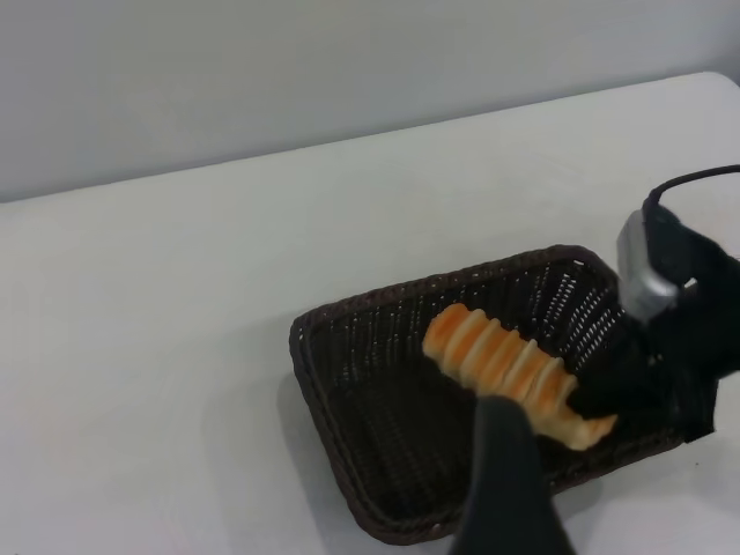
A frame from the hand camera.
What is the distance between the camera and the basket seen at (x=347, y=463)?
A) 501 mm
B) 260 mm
A
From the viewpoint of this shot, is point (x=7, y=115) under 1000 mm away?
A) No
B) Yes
B
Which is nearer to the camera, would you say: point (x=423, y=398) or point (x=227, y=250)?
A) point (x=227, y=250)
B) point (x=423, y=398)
B
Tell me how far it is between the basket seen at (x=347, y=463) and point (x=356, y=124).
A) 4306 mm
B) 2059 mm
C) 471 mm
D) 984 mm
C
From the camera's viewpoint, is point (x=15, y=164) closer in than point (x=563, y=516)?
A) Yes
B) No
B
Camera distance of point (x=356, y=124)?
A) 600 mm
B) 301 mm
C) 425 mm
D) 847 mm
D
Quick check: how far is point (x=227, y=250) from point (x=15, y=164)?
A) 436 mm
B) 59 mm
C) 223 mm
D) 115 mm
C
